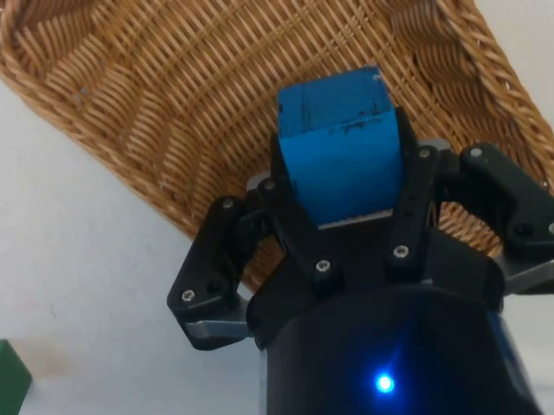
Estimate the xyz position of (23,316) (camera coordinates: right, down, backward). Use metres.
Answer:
(-0.198, 0.077, -0.413)

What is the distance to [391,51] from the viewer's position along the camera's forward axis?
0.998 feet

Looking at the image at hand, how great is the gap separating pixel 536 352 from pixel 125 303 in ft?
1.174

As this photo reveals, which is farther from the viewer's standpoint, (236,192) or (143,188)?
(236,192)

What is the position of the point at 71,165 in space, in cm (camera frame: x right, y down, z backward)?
(-13.4, -3.3, -34.3)

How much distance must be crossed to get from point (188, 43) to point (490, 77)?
161 mm

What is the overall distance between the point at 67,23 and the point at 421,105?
201mm

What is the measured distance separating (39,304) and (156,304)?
8.8 centimetres

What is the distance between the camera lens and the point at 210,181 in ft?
1.039

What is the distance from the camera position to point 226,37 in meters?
0.293

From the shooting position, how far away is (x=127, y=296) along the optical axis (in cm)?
40.8

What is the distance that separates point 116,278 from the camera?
0.398 m

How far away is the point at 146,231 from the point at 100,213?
3.3cm

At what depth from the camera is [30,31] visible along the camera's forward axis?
24.6cm

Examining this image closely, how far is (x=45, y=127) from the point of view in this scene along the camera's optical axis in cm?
32.8

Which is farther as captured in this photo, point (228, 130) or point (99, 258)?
point (99, 258)

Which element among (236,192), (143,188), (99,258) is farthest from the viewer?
(99,258)

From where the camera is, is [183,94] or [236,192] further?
[236,192]

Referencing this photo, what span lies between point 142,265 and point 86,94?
0.158m

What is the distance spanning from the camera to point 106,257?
1.268 feet

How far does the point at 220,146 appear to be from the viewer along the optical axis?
1.071 ft

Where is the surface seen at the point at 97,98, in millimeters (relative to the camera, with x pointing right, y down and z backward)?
(-93, -61, -273)

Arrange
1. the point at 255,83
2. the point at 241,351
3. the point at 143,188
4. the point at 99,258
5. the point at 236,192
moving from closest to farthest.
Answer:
the point at 143,188 < the point at 255,83 < the point at 236,192 < the point at 99,258 < the point at 241,351
